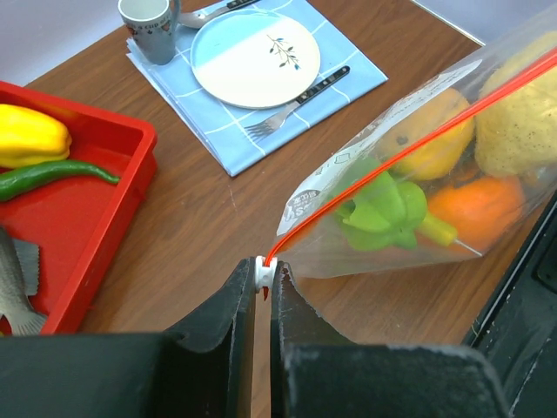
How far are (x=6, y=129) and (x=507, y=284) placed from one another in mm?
659

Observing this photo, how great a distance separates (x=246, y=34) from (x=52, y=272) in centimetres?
45.8

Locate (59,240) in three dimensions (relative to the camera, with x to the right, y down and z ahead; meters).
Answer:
(-0.282, 0.036, 0.421)

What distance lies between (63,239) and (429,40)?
0.662m

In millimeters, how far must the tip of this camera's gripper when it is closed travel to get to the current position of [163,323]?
304

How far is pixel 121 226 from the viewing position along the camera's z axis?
0.411m

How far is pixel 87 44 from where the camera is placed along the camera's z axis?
55.0 centimetres

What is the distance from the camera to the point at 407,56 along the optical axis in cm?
58.3

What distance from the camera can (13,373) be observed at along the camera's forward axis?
31mm

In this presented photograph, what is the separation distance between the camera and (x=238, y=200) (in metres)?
0.462

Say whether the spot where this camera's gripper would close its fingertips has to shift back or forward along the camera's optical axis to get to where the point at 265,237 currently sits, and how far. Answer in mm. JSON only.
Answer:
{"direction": "forward", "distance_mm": 298}

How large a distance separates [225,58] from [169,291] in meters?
0.370

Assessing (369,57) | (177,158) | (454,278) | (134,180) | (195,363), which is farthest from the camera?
(369,57)

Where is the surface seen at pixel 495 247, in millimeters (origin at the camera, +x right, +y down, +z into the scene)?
(290, 49, 461)

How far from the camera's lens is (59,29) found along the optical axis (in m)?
0.510

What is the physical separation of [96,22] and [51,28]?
0.070 m

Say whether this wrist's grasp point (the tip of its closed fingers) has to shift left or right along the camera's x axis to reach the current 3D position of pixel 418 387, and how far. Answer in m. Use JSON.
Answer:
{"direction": "right", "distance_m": 0.020}

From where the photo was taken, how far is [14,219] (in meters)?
0.428

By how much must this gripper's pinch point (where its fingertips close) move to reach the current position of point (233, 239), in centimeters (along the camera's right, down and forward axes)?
(-5.8, 1.1, 29.4)

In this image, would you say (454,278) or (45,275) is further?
(454,278)

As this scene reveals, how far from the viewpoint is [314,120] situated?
0.513 m

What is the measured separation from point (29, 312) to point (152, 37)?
391mm

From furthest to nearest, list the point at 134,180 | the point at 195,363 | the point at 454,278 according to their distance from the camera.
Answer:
1. the point at 454,278
2. the point at 134,180
3. the point at 195,363

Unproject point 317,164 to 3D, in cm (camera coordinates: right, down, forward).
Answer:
(4.8, -6.9, 49.2)

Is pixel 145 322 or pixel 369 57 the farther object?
pixel 369 57

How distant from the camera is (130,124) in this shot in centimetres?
40.5

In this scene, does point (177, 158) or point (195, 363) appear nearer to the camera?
point (195, 363)
